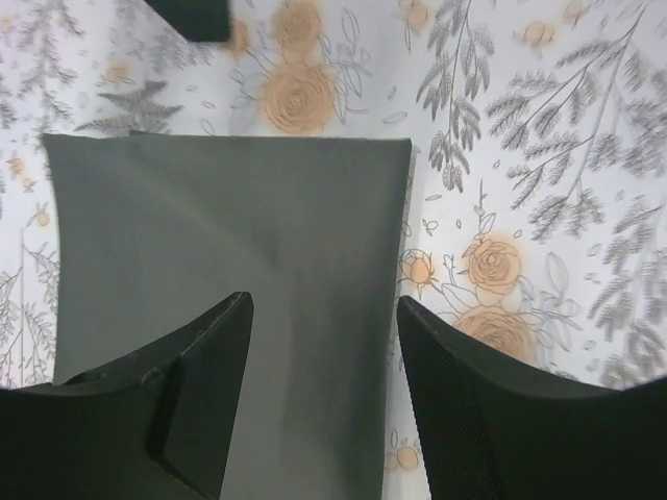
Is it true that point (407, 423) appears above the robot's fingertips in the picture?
No.

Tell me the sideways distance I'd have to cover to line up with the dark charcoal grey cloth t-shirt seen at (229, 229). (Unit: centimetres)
5.5 centimetres to the left.

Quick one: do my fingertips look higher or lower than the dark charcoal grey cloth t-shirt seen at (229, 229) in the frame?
Lower.

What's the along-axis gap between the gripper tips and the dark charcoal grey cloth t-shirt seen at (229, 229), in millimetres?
81 millimetres.

